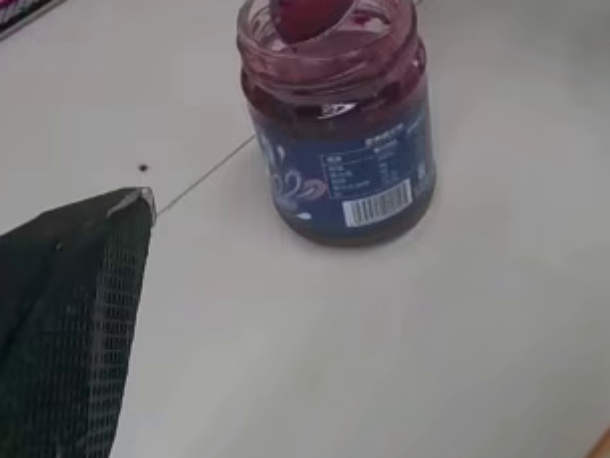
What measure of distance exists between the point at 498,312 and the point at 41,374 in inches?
7.54

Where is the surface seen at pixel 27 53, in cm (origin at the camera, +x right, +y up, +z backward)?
(-13.4, 8.5, -38.5)

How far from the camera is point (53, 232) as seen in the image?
0.262ft

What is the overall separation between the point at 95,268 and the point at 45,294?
0.037 ft

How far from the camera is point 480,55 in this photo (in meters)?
0.327

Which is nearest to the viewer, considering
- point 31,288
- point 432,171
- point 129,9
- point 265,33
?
point 31,288

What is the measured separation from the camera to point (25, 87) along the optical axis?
0.366m

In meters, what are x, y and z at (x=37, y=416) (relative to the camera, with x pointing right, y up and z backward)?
(-0.023, -0.016, -0.071)

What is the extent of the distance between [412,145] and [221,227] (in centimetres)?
8.0

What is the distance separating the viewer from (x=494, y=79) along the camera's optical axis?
1.033ft

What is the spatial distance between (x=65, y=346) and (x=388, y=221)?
0.631ft

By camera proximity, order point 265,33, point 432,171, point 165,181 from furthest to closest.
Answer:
1. point 165,181
2. point 432,171
3. point 265,33

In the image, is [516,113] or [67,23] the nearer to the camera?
[516,113]

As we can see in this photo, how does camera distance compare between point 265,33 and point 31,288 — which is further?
point 265,33

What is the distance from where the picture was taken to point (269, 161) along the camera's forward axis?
0.255 meters

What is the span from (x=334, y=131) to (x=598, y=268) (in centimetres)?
9.5

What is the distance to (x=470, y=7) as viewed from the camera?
351mm

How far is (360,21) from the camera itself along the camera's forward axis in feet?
0.731

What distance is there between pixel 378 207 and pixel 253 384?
6.6 centimetres

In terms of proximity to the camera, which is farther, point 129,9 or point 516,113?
point 129,9

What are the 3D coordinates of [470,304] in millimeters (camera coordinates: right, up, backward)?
(51, -23, -248)

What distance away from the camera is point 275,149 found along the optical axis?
0.800 feet

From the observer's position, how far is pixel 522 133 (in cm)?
29.2
